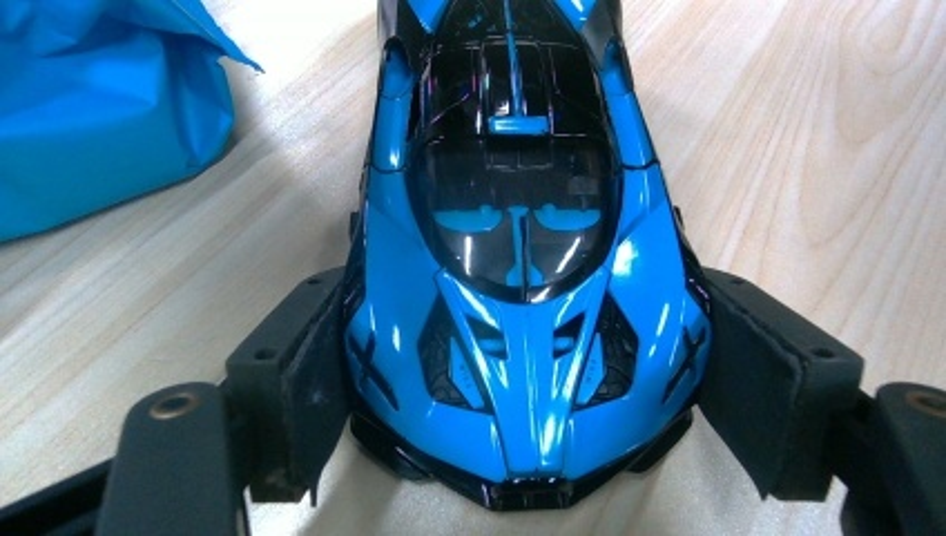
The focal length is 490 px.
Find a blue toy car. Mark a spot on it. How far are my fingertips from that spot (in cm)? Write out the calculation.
Where the fingertips would meet: at (514, 300), depth ≈ 11.4 cm
Blue toy car: at (527, 298), depth ≈ 7.9 cm
Ahead = object depth − fingertip depth = 7.9 − 11.4 = -3.5 cm
Right of the fingertips ≈ -0.1 cm
Down from the fingertips ≈ -0.3 cm
Total distance = √(ahead² + right² + down²) = √((-3.5)² + (-0.1)² + (-0.3)²) = 3.5 cm
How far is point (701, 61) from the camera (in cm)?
16.0
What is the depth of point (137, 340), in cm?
10.7
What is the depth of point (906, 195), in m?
0.13
